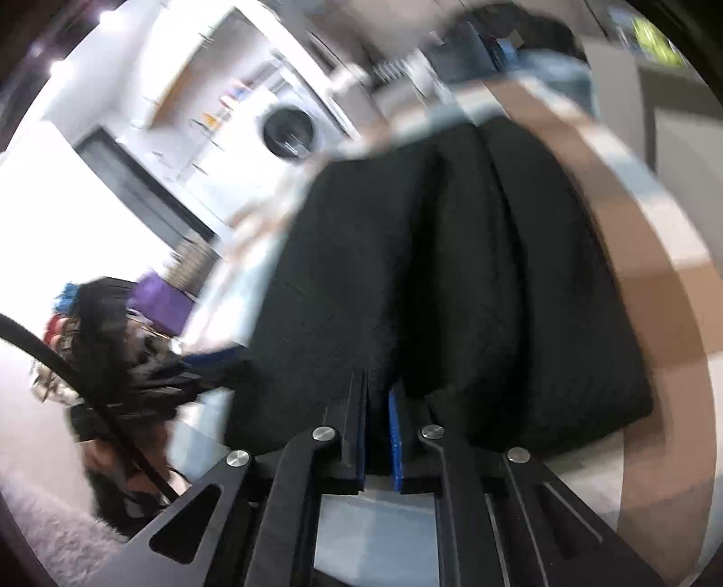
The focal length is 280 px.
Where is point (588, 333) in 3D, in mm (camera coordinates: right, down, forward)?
(112, 12, 110)

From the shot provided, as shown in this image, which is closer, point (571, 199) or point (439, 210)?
point (571, 199)

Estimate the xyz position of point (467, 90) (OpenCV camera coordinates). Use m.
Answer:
(0.194, -0.449, 0.400)

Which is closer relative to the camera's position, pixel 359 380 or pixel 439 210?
pixel 359 380

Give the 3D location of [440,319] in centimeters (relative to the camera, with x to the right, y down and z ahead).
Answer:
(3.9, 0.5, 15.3)

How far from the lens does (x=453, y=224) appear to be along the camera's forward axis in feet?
0.602

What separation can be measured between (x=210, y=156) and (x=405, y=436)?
2.813 metres

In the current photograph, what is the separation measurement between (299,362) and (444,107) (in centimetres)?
49.8

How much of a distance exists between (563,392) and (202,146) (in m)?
2.869

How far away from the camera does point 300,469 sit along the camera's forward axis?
0.206 feet

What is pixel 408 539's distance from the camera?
11.3 centimetres

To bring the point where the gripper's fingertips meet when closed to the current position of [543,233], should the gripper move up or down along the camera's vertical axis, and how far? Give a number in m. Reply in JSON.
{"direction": "up", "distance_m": 0.086}

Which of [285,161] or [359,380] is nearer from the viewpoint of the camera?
[359,380]

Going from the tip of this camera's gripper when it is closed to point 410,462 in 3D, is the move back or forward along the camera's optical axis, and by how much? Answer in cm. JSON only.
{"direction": "back", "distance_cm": 6.1}

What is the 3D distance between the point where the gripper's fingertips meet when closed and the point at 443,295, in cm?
6.9

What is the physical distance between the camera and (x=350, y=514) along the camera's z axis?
5.48 inches

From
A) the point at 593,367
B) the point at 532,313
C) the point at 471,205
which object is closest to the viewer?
the point at 593,367

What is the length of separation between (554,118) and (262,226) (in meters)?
0.510

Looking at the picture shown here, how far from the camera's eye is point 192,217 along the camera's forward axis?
7.869 ft

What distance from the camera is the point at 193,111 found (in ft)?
6.082

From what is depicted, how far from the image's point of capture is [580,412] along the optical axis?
0.315 ft

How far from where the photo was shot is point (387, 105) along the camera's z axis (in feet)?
4.120

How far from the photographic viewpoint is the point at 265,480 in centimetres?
6.4

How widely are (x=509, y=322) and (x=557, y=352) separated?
0.101ft

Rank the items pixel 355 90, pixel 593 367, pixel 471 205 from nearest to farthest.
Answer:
pixel 593 367 < pixel 471 205 < pixel 355 90

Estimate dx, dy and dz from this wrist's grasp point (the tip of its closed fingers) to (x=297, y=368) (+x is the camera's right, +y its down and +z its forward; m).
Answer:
(-0.052, 0.003, 0.052)

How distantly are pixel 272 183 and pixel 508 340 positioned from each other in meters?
2.519
